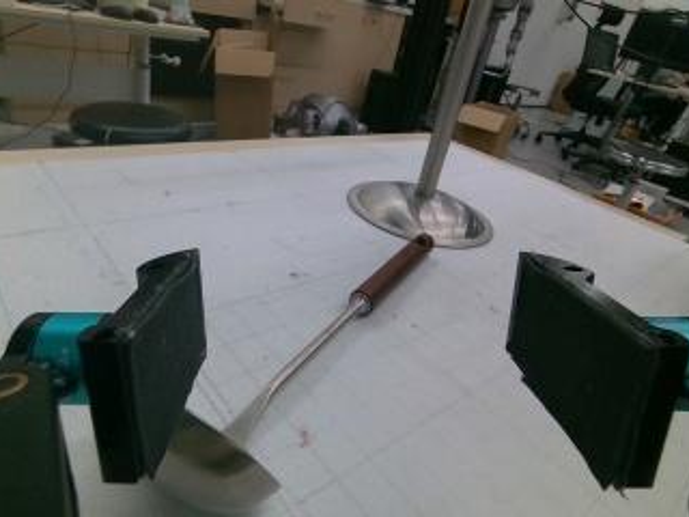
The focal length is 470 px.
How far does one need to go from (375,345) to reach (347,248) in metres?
0.117

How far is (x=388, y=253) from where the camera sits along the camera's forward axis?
15.32 inches

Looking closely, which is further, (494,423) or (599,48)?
(599,48)

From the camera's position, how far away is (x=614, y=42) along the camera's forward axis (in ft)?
10.301

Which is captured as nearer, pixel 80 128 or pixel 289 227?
pixel 289 227

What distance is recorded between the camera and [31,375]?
2.43 inches

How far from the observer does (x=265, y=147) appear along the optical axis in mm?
567

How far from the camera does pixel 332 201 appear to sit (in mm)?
460

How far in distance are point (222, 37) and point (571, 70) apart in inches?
131.44

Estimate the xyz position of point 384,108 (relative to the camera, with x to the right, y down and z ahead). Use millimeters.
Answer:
(259, -998, 3138)

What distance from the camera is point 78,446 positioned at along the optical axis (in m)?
0.181

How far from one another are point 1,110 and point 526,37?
405.3 centimetres

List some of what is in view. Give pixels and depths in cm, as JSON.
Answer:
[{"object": "ladle", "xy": [330, 332], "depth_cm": 27.3}]

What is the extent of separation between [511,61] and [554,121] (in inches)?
25.80

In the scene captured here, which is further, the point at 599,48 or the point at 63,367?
the point at 599,48

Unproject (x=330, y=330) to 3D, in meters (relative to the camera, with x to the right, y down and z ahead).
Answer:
(-0.009, 0.042, 0.276)

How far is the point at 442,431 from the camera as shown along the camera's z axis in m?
0.232

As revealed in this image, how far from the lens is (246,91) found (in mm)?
2273
